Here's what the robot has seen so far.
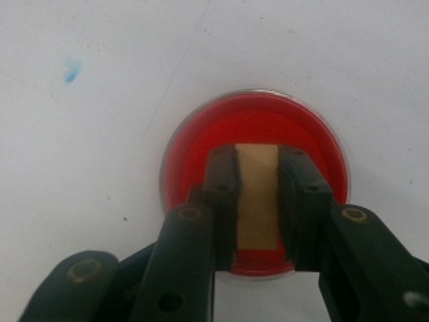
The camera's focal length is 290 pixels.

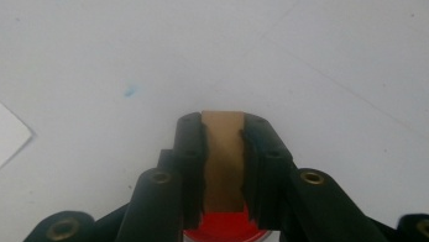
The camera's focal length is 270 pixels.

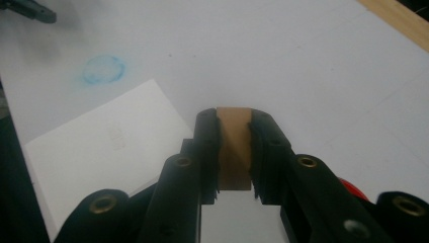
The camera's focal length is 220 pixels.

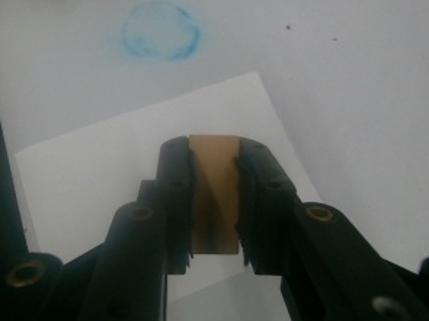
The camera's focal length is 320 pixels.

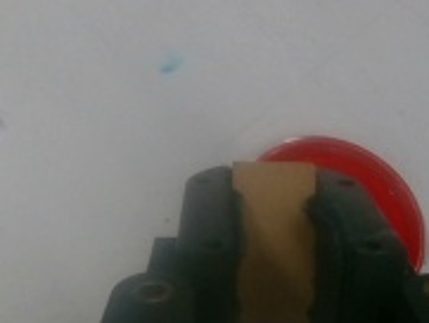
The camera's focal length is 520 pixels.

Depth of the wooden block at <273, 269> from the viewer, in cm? 9.3 cm
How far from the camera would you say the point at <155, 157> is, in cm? 21.7 cm
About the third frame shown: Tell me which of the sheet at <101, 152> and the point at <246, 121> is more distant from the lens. the sheet at <101, 152>
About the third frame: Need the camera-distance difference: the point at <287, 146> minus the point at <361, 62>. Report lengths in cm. -21.5 cm
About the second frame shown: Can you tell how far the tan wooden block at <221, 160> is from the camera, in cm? 9.6 cm
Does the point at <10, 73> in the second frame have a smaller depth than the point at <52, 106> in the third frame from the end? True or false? true
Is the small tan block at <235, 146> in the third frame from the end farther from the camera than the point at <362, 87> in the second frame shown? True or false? false
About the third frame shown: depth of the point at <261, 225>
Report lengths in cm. 19.9 cm
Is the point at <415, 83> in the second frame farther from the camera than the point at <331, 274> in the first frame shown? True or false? true
